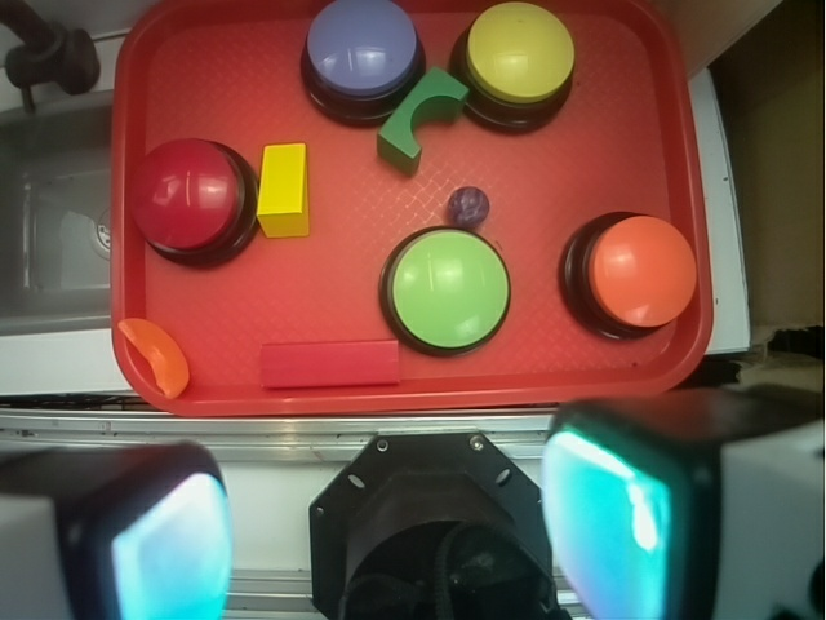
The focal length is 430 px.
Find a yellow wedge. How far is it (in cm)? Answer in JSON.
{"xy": [284, 189], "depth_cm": 27.5}
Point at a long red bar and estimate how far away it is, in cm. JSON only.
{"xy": [329, 364], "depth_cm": 27.6}
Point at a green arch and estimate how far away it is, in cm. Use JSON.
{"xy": [420, 118], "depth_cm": 28.3}
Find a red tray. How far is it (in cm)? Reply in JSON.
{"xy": [141, 155], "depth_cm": 29.3}
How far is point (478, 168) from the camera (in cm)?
29.6
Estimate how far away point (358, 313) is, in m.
0.290
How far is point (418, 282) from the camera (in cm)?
26.2
